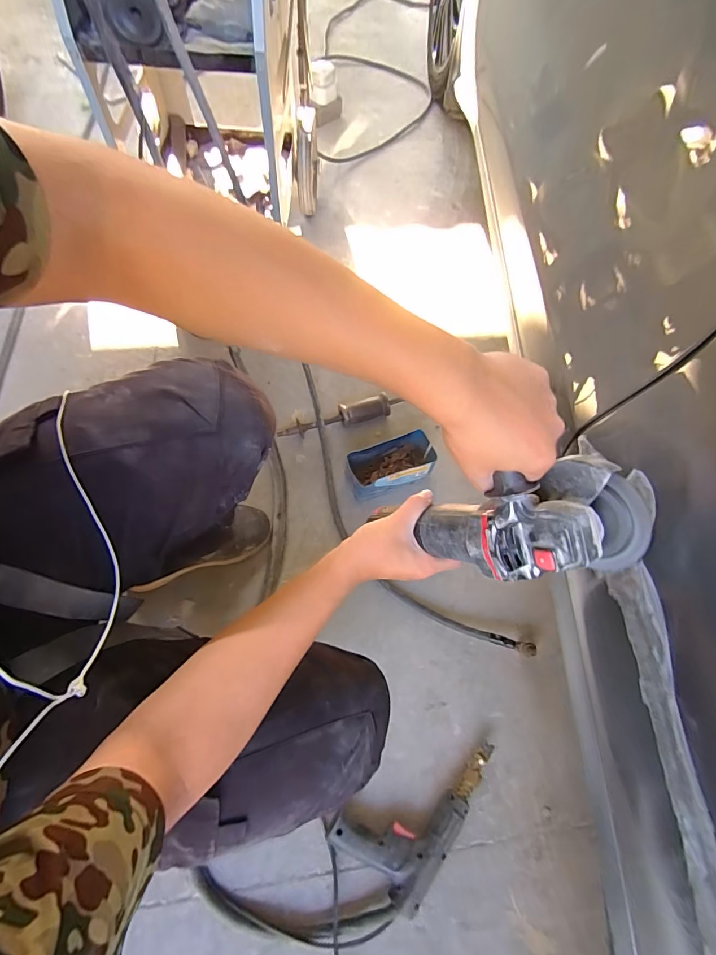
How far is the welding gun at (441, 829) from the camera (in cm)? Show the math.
Edge pixels: (364, 865), (493, 746)
Physical size ≈ 26.2 cm
Apparent size = sqrt((493 - 364)^2 + (865 - 746)^2) = 176 px
Focal length ≈ 420 px
Distance from the camera = focal length * physical size / apparent size = 420 * 26.2 / 176 = 62.5 cm
